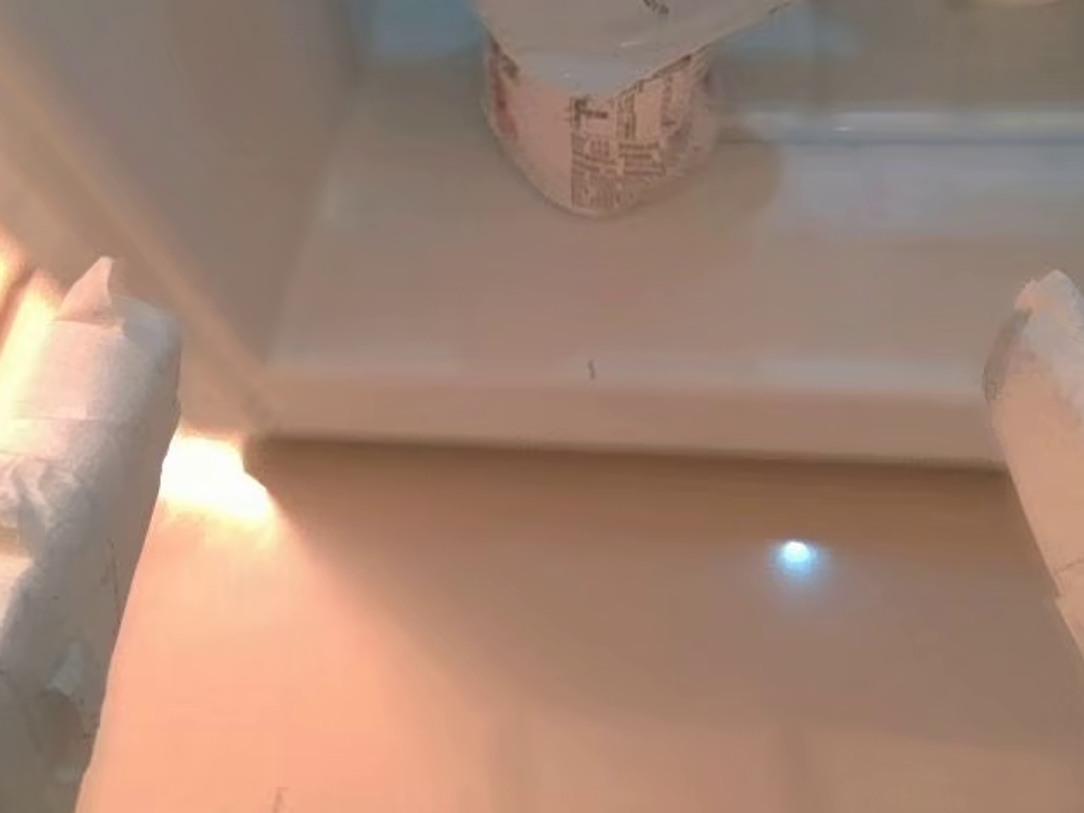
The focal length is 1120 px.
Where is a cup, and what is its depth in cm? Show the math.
Location: (605, 130)
Opposite edges: (490, 127), (714, 140)
Size in the image = √((714 - 490)² + (140 - 127)²) = 224 px
Physical size ≈ 4.8 cm
Depth = focal length × physical size / size in the image = 1120 × 4.8 / 224 = 24.0 cm
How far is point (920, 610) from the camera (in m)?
0.254
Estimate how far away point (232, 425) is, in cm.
28.2
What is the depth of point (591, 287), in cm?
24.2
